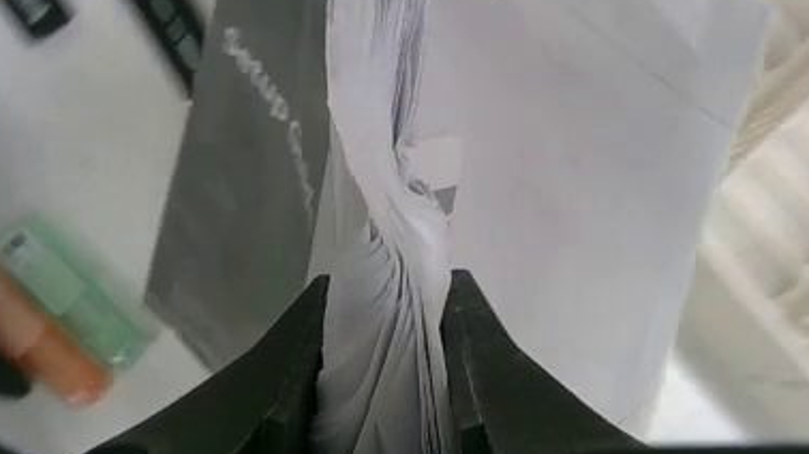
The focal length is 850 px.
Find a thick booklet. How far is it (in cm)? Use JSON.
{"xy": [390, 16], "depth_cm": 15.1}
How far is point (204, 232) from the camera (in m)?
0.20
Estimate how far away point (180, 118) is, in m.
0.40
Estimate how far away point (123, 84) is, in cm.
39.7
